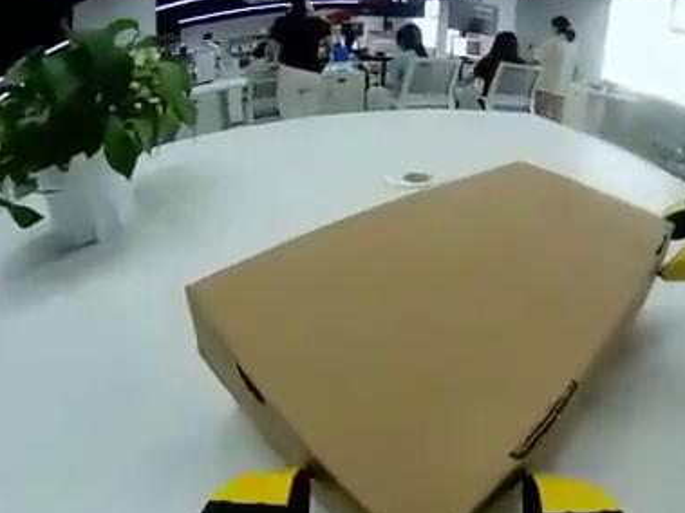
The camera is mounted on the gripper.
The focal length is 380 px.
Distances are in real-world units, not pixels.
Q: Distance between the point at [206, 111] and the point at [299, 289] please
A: 307.8 cm
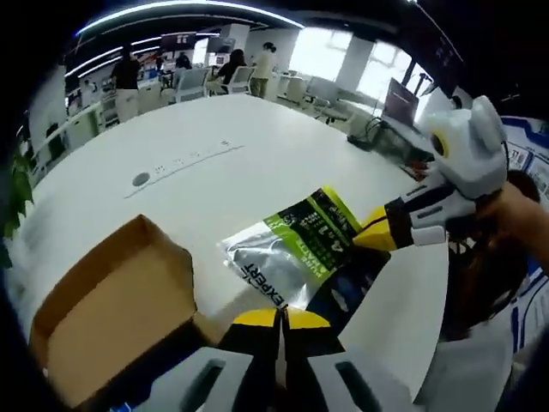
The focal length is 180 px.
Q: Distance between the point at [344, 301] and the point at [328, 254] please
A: 4.8 cm
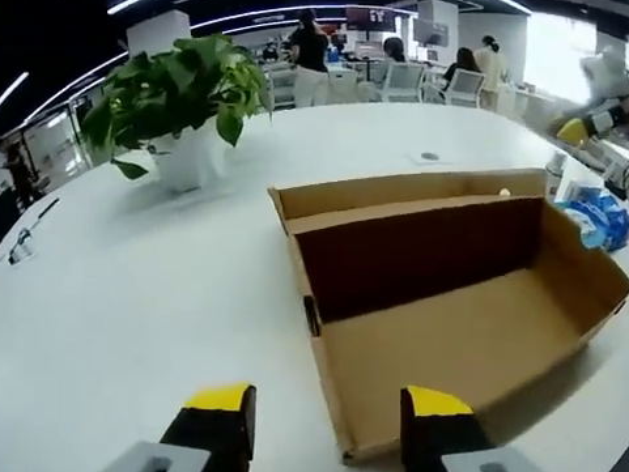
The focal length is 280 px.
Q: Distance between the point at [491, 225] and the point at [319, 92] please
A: 268.1 cm
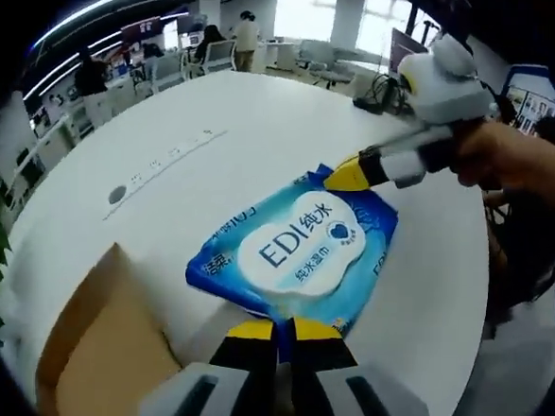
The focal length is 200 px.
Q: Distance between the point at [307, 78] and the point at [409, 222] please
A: 385.7 cm
